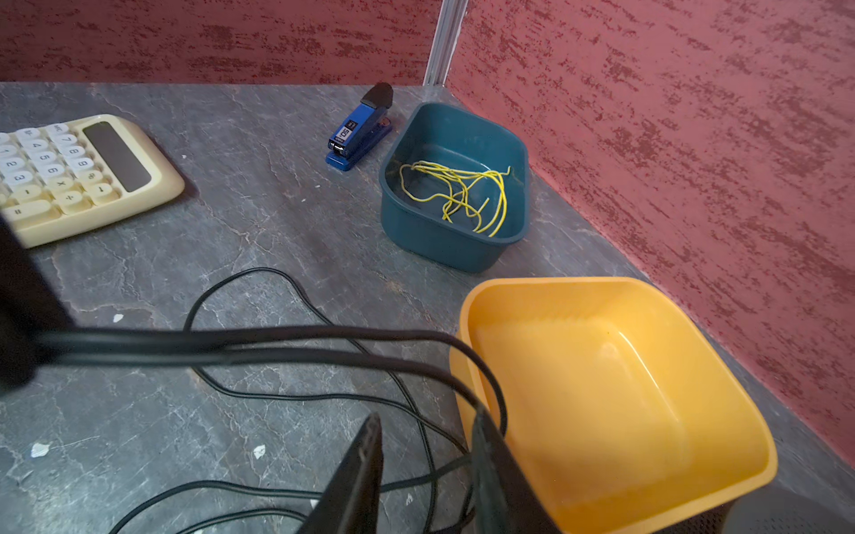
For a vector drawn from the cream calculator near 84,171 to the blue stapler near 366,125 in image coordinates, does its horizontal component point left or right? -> Right
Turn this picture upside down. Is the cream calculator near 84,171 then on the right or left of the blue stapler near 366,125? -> Right
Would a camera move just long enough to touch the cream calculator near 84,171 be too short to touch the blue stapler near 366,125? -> Yes
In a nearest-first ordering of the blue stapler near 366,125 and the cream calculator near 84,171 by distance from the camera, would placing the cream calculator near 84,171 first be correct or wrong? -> Correct
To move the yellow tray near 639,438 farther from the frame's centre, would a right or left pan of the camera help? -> Left
